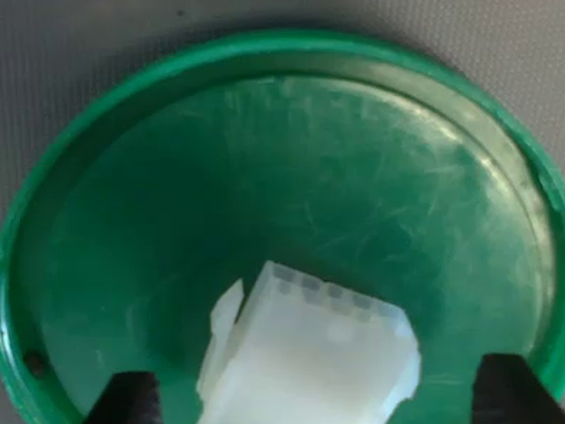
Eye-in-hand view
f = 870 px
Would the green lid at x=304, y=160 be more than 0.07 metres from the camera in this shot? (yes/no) yes
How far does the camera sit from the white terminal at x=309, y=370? 0.124 metres
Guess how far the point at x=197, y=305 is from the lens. 0.131 metres
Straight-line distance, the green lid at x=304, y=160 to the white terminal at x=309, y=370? 0.030 metres
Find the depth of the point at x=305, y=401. 0.125 metres
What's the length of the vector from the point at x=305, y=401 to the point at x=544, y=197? 0.045 metres
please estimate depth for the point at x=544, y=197 0.125 metres
